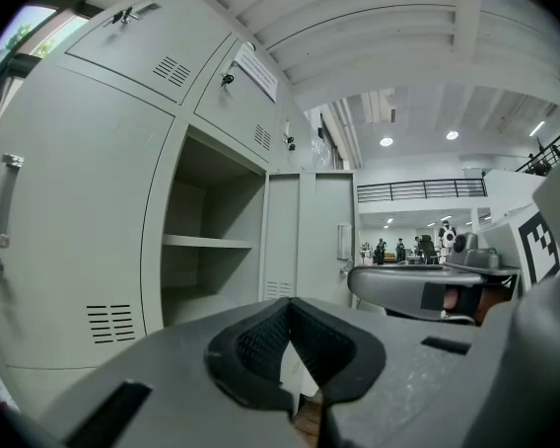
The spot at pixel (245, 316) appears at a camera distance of 76 mm.
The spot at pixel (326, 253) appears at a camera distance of 370 mm.
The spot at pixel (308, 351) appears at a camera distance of 78 mm.
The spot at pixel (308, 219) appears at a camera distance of 384 mm.
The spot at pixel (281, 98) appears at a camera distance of 508 mm.
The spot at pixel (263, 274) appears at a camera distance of 401 mm.
